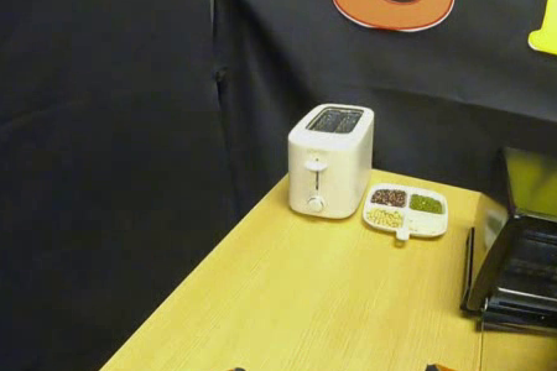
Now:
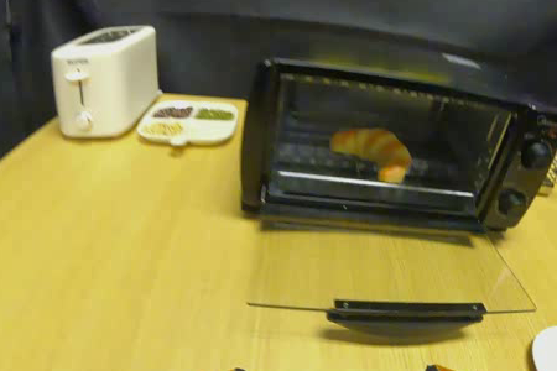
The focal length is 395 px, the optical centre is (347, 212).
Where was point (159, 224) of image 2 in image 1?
[397, 316]
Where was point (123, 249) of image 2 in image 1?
[369, 337]
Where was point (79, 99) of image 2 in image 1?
[314, 184]
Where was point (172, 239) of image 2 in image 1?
[409, 332]
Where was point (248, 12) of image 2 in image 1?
[455, 96]
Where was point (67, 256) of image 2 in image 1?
[320, 338]
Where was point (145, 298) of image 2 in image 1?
out of view
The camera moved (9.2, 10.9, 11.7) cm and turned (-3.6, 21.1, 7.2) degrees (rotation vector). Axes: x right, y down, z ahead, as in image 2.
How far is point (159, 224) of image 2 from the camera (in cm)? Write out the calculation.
Same point in image 1: (397, 316)
Lens distortion: too large to triangulate
Depth ≈ 37.4 cm
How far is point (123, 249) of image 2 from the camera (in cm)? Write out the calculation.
Same point in image 1: (369, 337)
Lens distortion: too large to triangulate
Depth ≈ 33.3 cm
